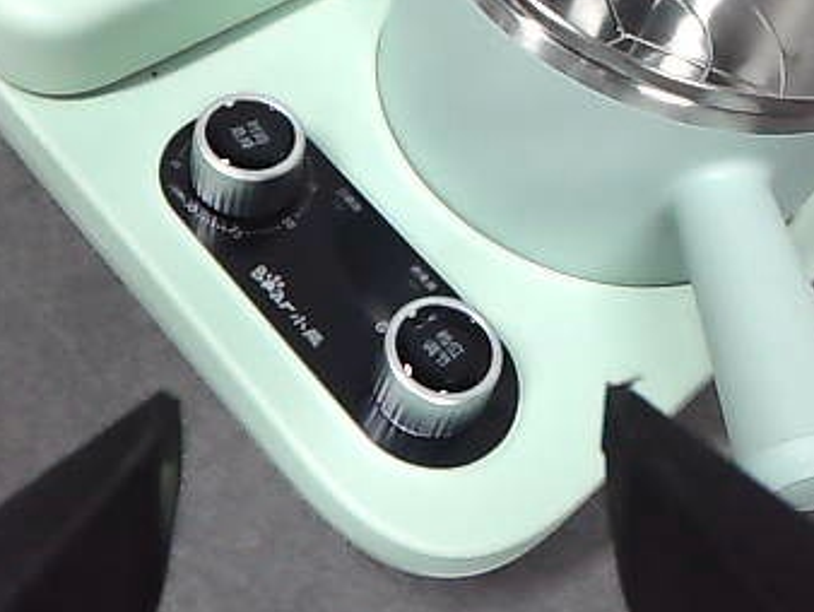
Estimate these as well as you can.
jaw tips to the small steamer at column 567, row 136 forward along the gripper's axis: 17 cm.
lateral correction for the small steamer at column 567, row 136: Right: 5 cm.
